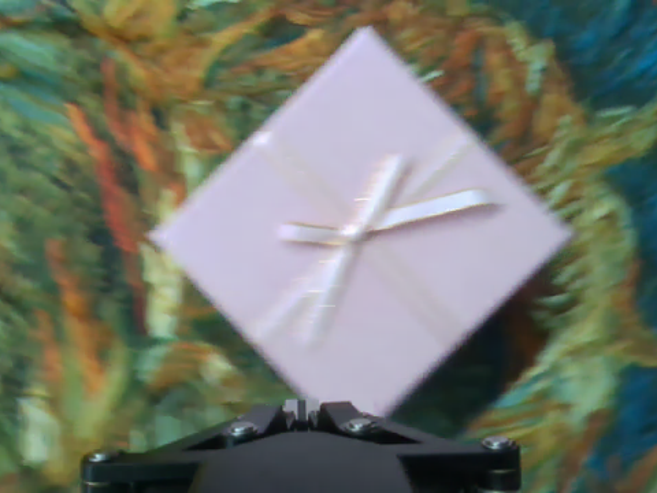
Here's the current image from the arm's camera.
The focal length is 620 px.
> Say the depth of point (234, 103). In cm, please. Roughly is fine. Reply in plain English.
The camera is separated from point (234, 103) by 38 centimetres.
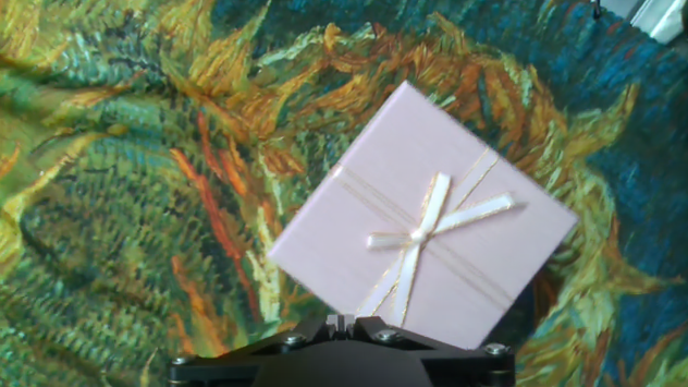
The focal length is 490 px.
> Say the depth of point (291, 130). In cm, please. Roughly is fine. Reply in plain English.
The camera is separated from point (291, 130) by 38 centimetres.
